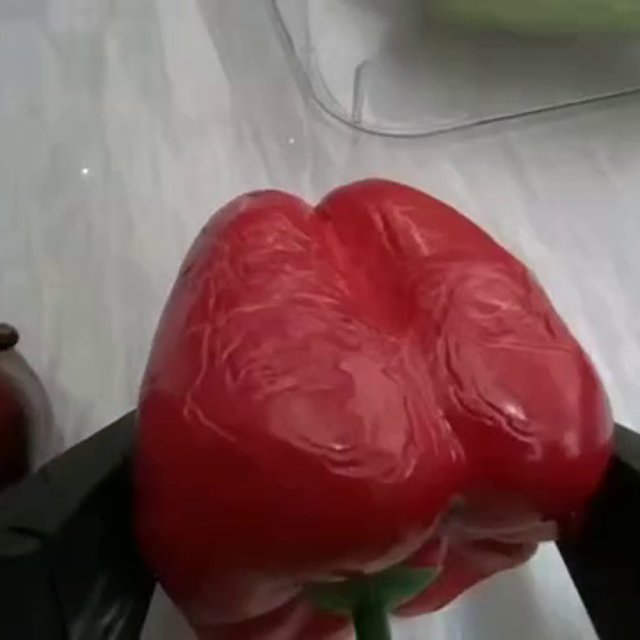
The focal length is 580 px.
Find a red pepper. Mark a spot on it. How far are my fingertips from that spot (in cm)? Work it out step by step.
Where the fingertips would meet: at (355, 422), depth ≈ 10.9 cm
Red pepper: at (377, 425), depth ≈ 6.4 cm
Ahead = object depth - fingertip depth = 6.4 - 10.9 = -4.5 cm
Right of the fingertips ≈ -0.2 cm
Down from the fingertips ≈ -0.7 cm
Total distance = √(ahead² + right² + down²) = √((-4.5)² + (-0.2)² + (-0.7)²) = 4.6 cm
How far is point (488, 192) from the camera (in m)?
0.163
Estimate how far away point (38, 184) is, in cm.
16.3
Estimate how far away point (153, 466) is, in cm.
7.1
